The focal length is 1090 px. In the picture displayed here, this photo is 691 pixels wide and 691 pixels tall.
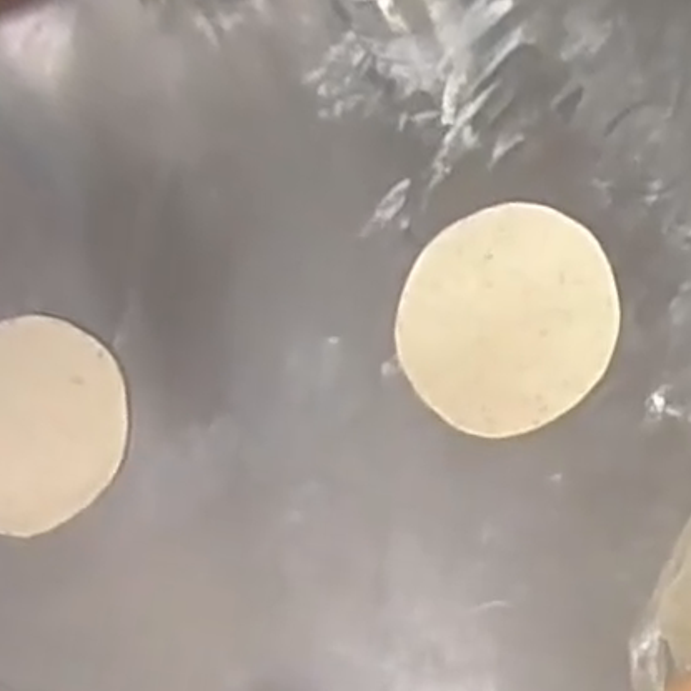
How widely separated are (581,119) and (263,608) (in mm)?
331

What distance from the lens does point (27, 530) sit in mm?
681

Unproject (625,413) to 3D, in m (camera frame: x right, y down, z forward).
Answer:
(0.150, 0.036, 0.574)

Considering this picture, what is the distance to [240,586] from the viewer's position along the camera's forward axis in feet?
2.10

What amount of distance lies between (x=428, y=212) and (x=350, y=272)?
0.185ft

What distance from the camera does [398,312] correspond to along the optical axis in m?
0.63

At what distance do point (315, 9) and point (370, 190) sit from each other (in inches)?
4.65

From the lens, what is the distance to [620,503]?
0.57 metres

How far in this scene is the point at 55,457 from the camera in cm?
68.1

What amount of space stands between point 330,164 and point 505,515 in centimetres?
23.2

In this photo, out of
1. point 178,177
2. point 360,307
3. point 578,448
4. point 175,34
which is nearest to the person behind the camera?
point 578,448

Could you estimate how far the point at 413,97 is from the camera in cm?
65.9

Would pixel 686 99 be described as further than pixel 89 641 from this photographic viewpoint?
No

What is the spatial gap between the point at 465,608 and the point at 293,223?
0.24 metres

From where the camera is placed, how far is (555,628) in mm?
566

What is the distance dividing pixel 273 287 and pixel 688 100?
0.841 ft

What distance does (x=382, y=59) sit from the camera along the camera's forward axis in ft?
2.21

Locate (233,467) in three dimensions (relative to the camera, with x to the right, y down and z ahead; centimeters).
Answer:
(-6.4, 7.2, 65.5)

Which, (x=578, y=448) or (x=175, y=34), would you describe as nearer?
(x=578, y=448)

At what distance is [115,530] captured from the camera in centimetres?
67.5

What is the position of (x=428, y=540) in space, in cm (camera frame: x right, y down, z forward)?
(4.6, 10.8, 59.9)

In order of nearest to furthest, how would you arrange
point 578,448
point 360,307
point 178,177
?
point 578,448 < point 360,307 < point 178,177

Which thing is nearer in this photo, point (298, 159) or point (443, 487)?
point (443, 487)
